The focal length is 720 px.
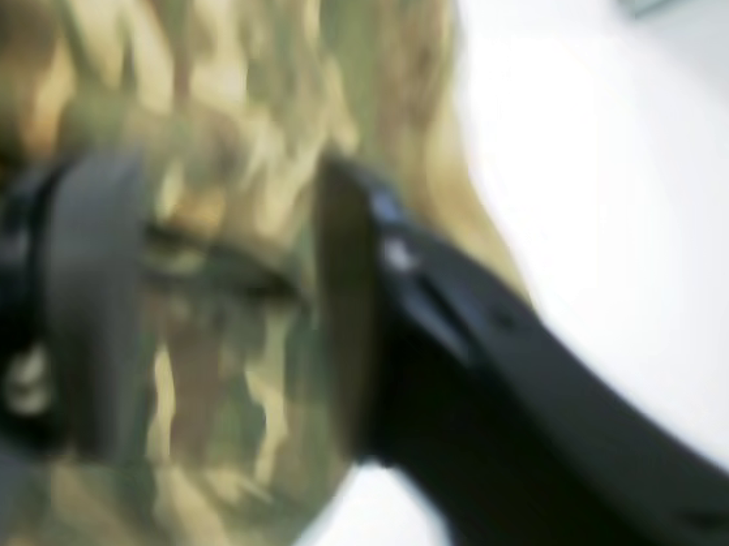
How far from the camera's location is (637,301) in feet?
1.236

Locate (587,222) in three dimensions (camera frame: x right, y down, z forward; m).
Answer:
(0.101, -0.024, 0.363)

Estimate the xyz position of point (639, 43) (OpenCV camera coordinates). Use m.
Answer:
(0.136, -0.117, 0.396)

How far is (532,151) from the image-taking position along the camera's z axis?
345 millimetres

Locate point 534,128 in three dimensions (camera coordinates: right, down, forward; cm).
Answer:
(7.5, -6.6, 34.8)

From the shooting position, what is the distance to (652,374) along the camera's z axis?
37.6 cm

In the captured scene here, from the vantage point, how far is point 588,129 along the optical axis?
0.369 metres

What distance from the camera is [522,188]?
340 millimetres

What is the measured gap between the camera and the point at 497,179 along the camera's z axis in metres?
0.332

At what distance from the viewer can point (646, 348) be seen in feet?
1.235

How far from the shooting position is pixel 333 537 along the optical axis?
26.8 centimetres

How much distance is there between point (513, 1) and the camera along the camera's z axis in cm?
34.8
